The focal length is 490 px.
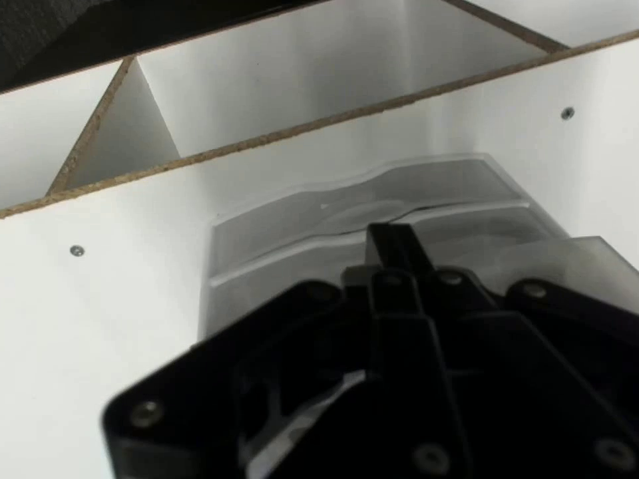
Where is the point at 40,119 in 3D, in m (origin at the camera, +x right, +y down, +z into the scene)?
(-0.283, -0.122, 0.495)

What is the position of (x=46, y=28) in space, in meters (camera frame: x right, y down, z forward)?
(-0.482, -0.373, 0.862)

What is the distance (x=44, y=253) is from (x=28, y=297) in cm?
3.8

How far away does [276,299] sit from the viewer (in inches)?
4.62

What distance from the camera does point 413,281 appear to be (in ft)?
0.422

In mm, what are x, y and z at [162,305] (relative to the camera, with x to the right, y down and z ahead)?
(-102, 43, 317)

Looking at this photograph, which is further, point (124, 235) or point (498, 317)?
point (124, 235)

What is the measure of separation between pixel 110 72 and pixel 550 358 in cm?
50.0

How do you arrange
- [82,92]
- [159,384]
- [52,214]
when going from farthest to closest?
[82,92], [52,214], [159,384]

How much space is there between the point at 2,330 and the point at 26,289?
0.134ft

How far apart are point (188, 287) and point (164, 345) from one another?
0.055m

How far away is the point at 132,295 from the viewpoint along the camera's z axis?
12.25 inches

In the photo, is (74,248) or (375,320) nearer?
(375,320)

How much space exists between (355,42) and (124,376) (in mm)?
409

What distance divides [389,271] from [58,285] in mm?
252

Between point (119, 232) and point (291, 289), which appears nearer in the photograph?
point (291, 289)

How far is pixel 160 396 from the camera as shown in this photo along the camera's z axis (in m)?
0.086

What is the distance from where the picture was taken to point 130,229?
28.4 centimetres

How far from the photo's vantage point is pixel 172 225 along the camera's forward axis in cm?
28.4

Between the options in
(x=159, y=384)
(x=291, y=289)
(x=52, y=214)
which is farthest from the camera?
(x=52, y=214)

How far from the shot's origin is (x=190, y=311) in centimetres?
32.1

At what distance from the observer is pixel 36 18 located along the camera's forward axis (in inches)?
33.47

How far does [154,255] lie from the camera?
295mm
